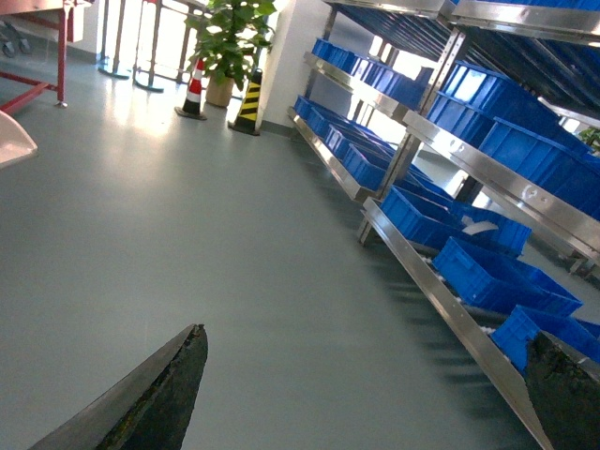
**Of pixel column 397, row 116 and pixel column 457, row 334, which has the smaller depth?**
Between pixel column 397, row 116 and pixel column 457, row 334, the lens is nearest to pixel column 457, row 334.

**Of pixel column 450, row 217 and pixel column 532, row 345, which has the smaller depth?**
Between pixel column 450, row 217 and pixel column 532, row 345, the lens is nearest to pixel column 532, row 345.

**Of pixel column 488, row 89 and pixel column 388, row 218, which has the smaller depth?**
Between pixel column 488, row 89 and pixel column 388, row 218, the lens is nearest to pixel column 488, row 89.

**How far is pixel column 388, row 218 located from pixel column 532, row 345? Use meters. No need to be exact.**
Pixel column 388, row 218 and pixel column 532, row 345 sit about 2.0 m from each other.

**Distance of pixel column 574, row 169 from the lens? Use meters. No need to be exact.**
Measured from the camera, pixel column 574, row 169 is 1.4 m away.

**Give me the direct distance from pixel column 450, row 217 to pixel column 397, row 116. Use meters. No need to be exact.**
The segment joining pixel column 450, row 217 and pixel column 397, row 116 has a length of 0.7 m.

